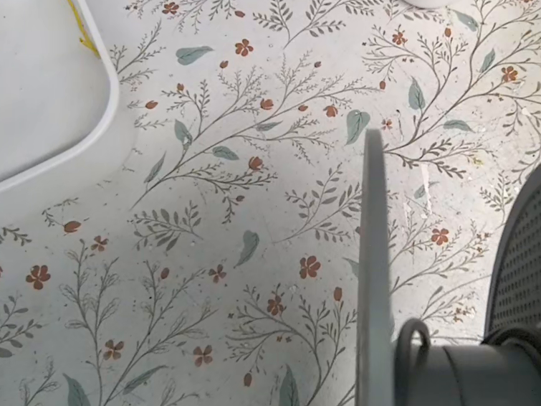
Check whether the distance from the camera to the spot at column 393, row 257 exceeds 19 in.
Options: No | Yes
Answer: No
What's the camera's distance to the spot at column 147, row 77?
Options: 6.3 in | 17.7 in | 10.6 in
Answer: 17.7 in
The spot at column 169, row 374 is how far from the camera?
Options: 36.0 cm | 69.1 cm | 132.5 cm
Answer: 36.0 cm
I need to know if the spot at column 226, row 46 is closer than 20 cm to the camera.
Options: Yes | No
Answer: No
